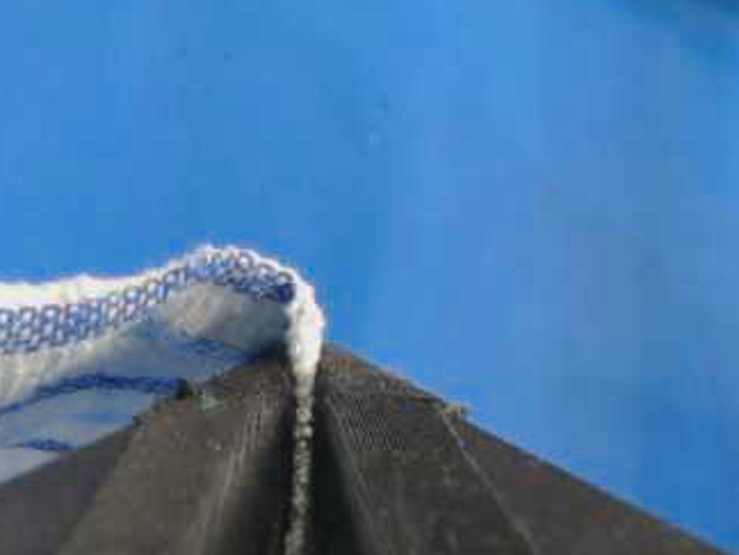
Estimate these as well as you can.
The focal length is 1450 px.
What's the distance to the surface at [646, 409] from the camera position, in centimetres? The camera is 40 centimetres from the surface at [646, 409].
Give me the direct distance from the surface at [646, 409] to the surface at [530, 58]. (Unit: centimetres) Somewhere around 11 centimetres.
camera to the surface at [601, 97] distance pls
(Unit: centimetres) Around 45 centimetres.
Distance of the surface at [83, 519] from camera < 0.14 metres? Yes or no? Yes.
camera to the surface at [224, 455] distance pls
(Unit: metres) It's 0.12 metres away.
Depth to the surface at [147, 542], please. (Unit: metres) Looks like 0.10 metres.
